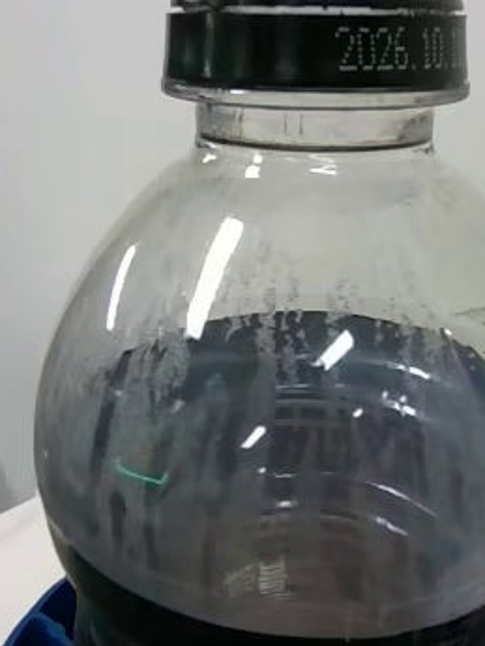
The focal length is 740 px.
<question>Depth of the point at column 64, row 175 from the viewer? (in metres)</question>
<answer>0.894</answer>
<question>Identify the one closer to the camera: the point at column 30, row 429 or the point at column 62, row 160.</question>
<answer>point at column 62, row 160</answer>
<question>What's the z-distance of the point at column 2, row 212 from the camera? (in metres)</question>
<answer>1.071</answer>
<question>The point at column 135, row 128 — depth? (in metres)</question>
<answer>0.750</answer>
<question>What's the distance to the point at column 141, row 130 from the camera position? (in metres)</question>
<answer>0.746</answer>
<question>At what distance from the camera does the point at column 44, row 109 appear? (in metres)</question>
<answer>0.881</answer>
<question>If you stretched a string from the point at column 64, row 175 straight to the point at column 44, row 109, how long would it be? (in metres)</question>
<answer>0.078</answer>
